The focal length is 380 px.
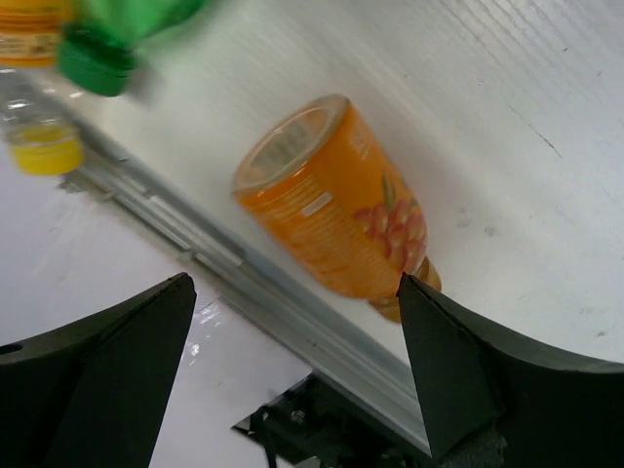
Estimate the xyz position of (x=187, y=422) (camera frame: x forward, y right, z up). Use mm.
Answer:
(351, -116, -170)

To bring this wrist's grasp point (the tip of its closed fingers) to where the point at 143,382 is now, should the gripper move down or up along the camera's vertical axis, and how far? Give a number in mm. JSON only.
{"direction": "down", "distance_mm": 23}

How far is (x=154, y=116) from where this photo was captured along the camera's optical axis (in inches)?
8.36

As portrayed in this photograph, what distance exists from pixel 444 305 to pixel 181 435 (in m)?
0.348

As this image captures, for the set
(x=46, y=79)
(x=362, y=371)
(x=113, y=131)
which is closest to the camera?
(x=46, y=79)

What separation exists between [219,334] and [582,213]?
242 millimetres

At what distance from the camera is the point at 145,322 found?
10.6 centimetres

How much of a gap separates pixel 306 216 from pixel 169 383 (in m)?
0.078

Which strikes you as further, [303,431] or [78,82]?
[303,431]

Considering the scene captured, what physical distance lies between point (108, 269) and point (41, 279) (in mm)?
67

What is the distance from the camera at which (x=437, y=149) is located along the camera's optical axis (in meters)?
0.193

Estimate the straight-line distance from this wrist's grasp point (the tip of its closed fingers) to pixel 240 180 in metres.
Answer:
0.059

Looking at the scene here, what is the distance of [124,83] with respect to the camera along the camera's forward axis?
174 mm

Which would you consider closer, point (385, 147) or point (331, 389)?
point (385, 147)

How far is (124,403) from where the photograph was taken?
94mm

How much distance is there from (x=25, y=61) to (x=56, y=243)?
145 mm

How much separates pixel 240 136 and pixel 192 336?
162 mm

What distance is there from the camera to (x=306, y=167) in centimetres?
14.9

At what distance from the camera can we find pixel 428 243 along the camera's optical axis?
22.0 cm

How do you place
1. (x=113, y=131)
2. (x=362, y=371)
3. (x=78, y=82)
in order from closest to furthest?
(x=78, y=82) < (x=113, y=131) < (x=362, y=371)

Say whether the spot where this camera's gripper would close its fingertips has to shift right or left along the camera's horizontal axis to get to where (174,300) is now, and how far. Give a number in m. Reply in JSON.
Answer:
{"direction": "left", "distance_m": 0.040}

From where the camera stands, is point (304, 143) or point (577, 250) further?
point (577, 250)

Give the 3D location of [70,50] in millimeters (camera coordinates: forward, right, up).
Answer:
(158, -101, 80)

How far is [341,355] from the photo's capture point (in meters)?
0.275

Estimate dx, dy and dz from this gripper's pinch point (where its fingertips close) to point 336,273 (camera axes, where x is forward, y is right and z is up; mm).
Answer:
(22, 17, 1)

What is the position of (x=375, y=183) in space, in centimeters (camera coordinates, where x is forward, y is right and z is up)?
(16.1, 2.7, 2.4)

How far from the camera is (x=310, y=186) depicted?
5.93 inches
